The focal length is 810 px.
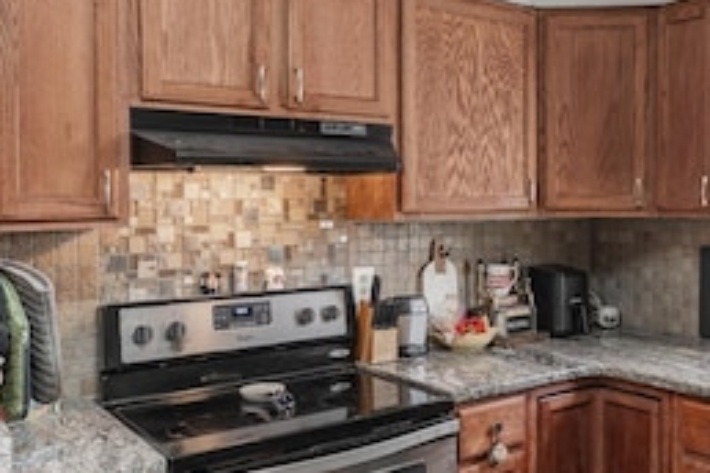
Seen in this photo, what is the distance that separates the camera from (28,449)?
2062 mm

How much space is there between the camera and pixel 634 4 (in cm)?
296

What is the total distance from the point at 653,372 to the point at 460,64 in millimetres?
1267

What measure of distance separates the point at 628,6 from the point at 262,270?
167 cm

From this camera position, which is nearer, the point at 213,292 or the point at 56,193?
the point at 56,193

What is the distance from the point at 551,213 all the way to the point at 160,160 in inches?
58.0

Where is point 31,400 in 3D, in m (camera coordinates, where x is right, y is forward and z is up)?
(-0.81, 2.35, -0.43)

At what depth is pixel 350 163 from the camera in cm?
250

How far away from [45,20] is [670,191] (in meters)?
2.03

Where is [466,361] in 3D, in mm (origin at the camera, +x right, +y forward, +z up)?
(403, 2827, -441)

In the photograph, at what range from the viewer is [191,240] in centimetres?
270

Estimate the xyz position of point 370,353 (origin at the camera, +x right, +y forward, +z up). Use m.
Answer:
(0.07, 2.88, -0.41)

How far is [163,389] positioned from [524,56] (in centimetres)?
170

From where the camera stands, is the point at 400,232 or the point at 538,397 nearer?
the point at 538,397

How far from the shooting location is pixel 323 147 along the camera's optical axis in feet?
8.17

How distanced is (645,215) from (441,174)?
31.4 inches

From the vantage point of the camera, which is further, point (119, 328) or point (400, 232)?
point (400, 232)

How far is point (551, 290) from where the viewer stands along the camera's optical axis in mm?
3220

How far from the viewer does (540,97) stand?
3038 millimetres

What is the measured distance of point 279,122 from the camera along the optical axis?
2525mm

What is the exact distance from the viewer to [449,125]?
2.85 metres
